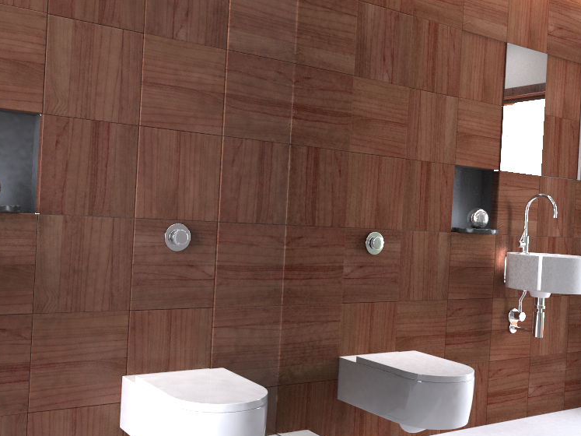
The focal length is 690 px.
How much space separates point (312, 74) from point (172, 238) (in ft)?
2.65

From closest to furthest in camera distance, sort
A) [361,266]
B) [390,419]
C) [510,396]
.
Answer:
[510,396] → [390,419] → [361,266]

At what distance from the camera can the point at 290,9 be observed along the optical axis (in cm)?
270

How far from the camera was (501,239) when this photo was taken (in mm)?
1815

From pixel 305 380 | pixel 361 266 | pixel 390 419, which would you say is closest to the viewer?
pixel 390 419

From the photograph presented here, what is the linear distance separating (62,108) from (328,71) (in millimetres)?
931

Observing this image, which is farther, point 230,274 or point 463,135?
point 230,274

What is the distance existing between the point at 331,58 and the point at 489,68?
76cm

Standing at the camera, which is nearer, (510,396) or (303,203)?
(510,396)

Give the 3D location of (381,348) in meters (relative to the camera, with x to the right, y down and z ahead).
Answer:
(0.29, 0.42, 2.21)

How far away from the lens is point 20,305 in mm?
2207

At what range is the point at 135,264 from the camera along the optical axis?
240cm

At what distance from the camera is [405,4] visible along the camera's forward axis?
7.15ft

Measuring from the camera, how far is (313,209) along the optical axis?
257 centimetres

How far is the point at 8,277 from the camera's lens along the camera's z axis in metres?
2.18

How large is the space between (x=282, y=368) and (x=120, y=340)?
66 centimetres

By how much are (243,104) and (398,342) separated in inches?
41.9

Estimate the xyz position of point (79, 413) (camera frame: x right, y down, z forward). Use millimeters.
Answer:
(-699, 647, 2316)

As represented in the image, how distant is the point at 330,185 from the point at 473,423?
981 mm

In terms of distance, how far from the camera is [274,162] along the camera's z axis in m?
2.68

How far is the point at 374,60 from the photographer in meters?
2.30

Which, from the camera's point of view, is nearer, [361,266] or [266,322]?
[361,266]

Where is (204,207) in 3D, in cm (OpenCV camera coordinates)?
(-31, -4, 253)
